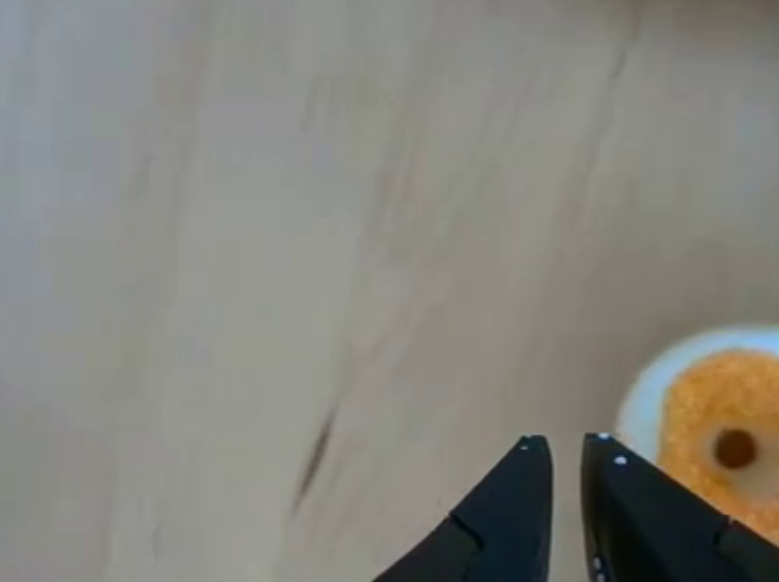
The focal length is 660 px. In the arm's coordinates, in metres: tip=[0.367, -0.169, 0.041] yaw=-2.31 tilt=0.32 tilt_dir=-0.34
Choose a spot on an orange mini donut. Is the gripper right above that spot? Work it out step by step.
Orange mini donut: at (747, 444)
Spot straight below the gripper: (552, 418)
Gap right in the image ≈ 0.038 m
Gap up in the image ≈ 0.000 m
Image right, in the arm's axes = (cos(yaw), sin(yaw)) = (cos(-2.31), sin(-2.31)) = (-0.674, -0.739)
Image up, in the arm's axes = (-sin(yaw), cos(yaw)) = (0.739, -0.674)
Move = gap right × image right + gap up × image up = 0.038 × (-0.674, -0.739) + 0.000 × (0.739, -0.674) = (-0.026, -0.028) m
Target = tip + move = (0.367, -0.169) + (-0.026, -0.028) = (0.341, -0.197) m
Distance to move = √((-0.026)² + (-0.028)²) = 0.038 m
Lined up (within 0.02 m)? 0.038 ≥ 0.02, so no
